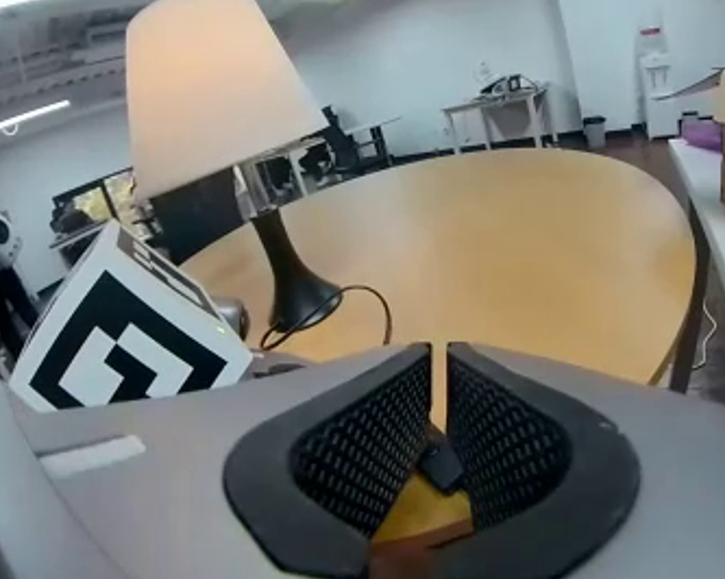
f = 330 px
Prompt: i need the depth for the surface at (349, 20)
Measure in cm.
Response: 376

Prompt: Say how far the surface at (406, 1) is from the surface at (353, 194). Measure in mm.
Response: 4121

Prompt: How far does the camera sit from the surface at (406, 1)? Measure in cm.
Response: 312

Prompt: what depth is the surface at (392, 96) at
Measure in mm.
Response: 4149

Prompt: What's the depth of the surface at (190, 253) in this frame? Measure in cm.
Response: 175

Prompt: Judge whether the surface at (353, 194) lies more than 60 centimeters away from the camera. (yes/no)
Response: yes

